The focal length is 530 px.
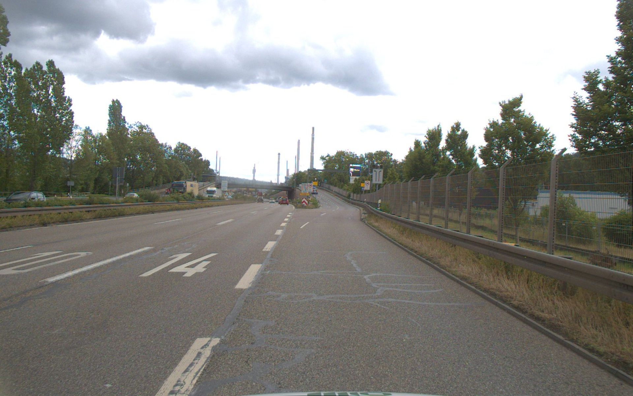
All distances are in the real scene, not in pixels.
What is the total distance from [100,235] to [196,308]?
44.9 ft

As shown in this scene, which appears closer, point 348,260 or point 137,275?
point 137,275

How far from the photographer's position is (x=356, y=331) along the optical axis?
600 centimetres

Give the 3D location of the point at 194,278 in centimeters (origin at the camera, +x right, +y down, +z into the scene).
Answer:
(-225, 140, 940)

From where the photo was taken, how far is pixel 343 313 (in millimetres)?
6754

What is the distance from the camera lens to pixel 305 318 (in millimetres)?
6568

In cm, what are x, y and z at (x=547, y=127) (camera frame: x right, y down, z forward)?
(718, -204, 1695)

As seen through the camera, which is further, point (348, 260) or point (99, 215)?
point (99, 215)

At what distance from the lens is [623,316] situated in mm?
5912

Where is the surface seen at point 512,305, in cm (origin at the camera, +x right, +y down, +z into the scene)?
(259, 143, 722)

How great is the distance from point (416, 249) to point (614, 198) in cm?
700

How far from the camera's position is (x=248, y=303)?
24.2ft

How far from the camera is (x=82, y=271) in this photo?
33.2 ft

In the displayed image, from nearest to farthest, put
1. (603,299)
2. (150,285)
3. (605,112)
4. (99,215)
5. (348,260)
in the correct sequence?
(603,299) < (150,285) < (605,112) < (348,260) < (99,215)

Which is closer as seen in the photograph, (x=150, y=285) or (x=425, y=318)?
(x=425, y=318)

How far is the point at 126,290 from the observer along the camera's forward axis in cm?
826

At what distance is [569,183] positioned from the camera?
897cm

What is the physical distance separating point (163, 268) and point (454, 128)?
19.5 meters

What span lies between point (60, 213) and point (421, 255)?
19405 mm

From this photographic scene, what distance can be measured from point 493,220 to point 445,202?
484cm

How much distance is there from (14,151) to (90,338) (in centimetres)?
7320

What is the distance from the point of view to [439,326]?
6248mm

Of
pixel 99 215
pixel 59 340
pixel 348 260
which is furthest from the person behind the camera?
pixel 99 215
